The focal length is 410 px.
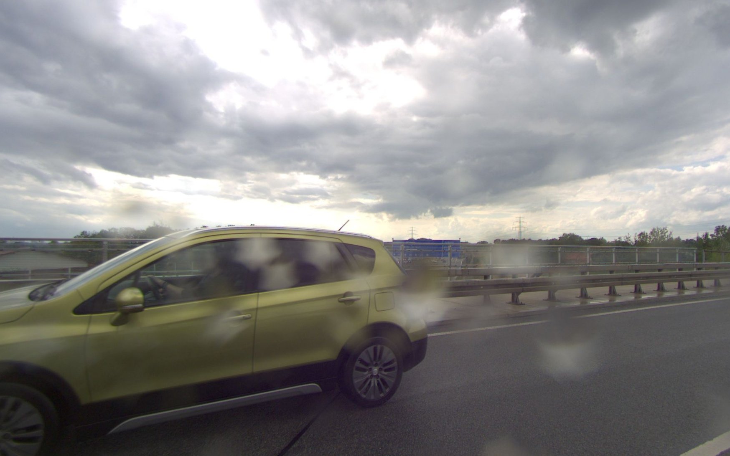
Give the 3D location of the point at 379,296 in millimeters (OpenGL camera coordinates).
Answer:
(125, -586, -3645)

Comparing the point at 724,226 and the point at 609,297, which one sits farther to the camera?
the point at 724,226

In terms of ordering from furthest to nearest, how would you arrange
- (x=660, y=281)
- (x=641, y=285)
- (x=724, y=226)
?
(x=724, y=226) > (x=660, y=281) > (x=641, y=285)

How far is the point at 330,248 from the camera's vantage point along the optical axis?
3655mm

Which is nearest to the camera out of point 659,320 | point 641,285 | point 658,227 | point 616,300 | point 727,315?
point 659,320

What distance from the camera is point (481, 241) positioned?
13447 mm

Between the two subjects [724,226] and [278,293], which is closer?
[278,293]

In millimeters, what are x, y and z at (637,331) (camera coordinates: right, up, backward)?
(4636, -1693, -6983)

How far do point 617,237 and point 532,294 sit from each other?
76853mm

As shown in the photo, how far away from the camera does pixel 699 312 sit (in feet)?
28.7

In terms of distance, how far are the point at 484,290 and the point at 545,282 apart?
5990mm

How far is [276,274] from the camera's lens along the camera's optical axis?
3.40 meters

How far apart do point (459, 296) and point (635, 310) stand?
716 centimetres

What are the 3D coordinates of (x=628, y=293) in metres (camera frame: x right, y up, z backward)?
(6.92, -1.67, -10.80)

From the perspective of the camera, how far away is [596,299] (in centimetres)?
988

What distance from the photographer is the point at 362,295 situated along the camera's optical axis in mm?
3575

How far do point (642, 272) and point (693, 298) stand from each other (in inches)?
52.3

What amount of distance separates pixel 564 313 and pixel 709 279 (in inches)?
422

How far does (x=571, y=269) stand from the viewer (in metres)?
10.6

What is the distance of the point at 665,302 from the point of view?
10347 millimetres

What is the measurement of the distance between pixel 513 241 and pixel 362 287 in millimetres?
11736

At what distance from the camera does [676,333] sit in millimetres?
6826

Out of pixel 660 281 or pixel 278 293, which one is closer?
pixel 278 293
